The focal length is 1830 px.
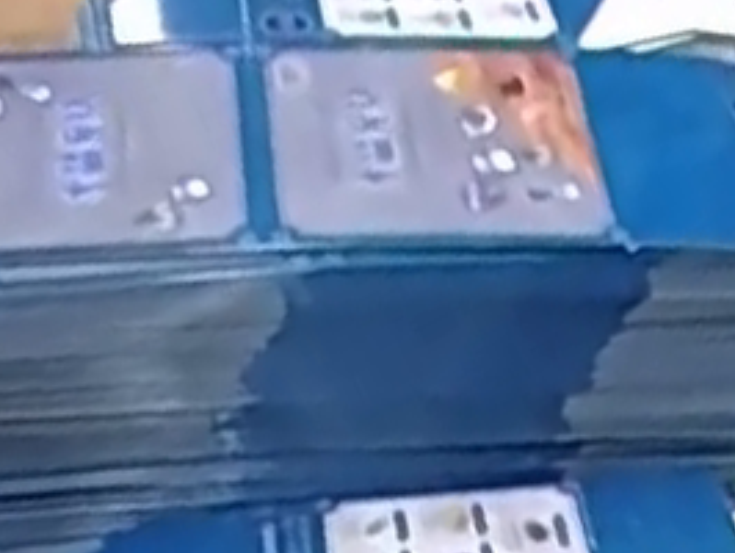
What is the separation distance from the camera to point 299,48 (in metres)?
0.492

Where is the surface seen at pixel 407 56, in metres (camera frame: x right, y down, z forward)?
(0.011, -0.059, 0.488)

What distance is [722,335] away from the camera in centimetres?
47.4

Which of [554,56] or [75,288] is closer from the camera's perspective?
[75,288]

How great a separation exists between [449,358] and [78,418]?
92 mm

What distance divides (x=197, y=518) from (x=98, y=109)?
0.108 metres

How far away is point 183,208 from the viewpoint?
0.449m

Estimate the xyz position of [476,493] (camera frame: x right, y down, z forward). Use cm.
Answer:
(2.9, 5.7, 48.4)

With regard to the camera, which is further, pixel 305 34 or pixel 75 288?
pixel 305 34

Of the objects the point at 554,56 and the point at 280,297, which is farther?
the point at 554,56

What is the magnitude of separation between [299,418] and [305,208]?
5.9cm

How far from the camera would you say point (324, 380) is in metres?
0.464

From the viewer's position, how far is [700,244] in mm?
451

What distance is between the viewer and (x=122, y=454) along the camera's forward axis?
470 millimetres

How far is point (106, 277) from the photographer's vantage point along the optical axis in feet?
1.430

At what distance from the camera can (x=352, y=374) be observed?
1.519 ft

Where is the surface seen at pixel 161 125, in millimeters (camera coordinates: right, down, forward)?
(-51, -38, 465)

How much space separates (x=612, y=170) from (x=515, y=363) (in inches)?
2.17

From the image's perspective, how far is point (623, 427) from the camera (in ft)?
1.597

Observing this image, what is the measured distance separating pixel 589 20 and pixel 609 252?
0.094 metres

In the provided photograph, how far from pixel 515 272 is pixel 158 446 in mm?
101
